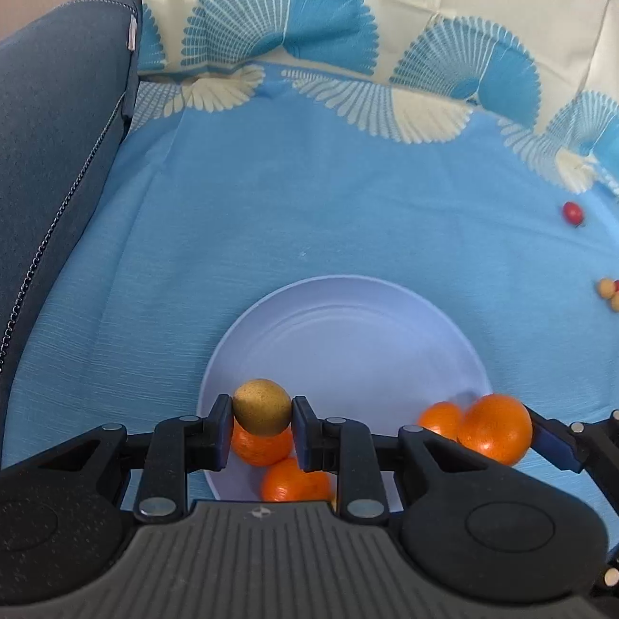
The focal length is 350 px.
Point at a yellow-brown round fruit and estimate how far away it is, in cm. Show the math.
Position in the image: (262, 407)
Opposite edges: (261, 379), (261, 436)
Size in pixels = 436 - 379 = 57 px
True size ≈ 2.3 cm
Depth = focal length * true size / size in pixels = 350 * 2.3 / 57 = 14.1 cm
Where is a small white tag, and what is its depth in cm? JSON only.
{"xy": [132, 26], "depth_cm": 30.9}
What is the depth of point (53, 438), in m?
0.187
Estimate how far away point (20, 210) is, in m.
0.206
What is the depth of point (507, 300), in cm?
27.0
